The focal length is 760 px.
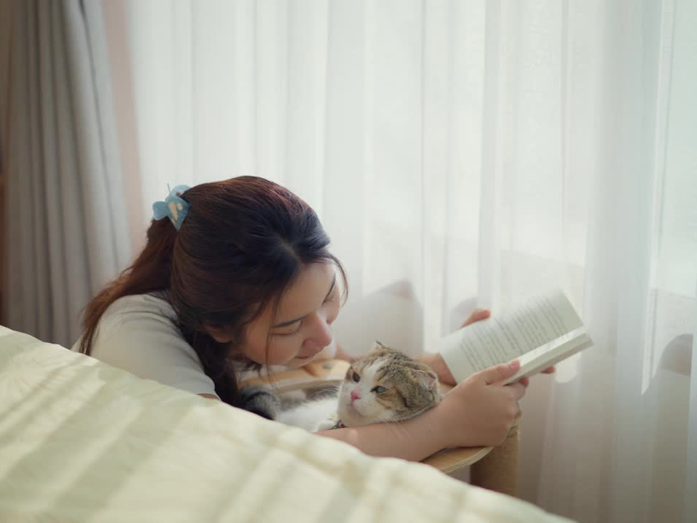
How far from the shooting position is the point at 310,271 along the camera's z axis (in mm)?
1093

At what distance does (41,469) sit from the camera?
696mm

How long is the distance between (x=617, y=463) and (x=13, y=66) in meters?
1.83

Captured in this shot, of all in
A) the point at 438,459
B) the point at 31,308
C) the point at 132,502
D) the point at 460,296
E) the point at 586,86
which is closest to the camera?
the point at 132,502

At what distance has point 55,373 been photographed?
88 cm

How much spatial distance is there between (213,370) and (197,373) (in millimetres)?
120

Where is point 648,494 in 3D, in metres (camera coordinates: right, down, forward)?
(0.51, 0.40, 1.28)

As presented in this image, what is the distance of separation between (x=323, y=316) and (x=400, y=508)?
564 mm

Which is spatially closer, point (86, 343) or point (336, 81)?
point (86, 343)

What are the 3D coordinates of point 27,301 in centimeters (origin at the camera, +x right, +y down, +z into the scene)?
(-92, 11, 223)

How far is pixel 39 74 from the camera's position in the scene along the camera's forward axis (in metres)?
2.07

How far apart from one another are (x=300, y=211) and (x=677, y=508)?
819mm

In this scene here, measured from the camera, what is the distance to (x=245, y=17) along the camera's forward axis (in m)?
1.82

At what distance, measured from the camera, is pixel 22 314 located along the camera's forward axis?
226 cm

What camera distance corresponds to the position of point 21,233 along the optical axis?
218cm

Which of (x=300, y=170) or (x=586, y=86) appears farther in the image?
(x=300, y=170)

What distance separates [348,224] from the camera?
5.51 feet

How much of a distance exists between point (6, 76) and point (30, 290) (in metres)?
0.60

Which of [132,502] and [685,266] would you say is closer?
[132,502]

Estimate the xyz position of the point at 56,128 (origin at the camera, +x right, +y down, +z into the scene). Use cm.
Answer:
(-78, -36, 209)

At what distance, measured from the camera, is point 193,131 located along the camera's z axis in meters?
1.92

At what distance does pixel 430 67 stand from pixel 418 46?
5cm

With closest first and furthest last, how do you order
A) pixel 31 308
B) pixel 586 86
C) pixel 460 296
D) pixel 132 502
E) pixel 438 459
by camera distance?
pixel 132 502, pixel 438 459, pixel 586 86, pixel 460 296, pixel 31 308
